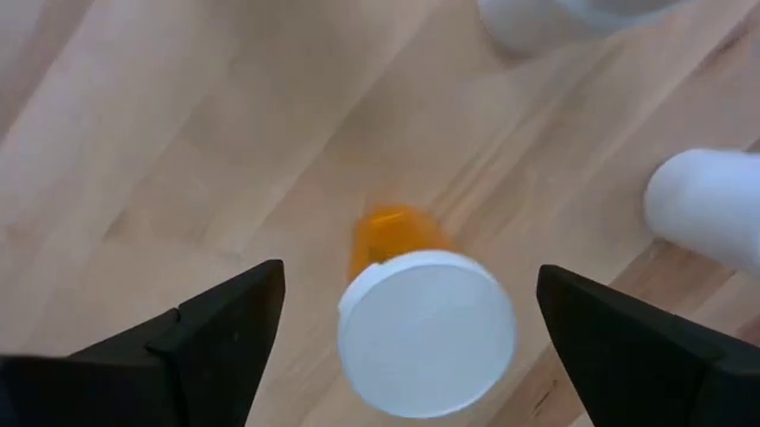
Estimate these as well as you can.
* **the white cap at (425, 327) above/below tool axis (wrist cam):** Down 0.1 cm.
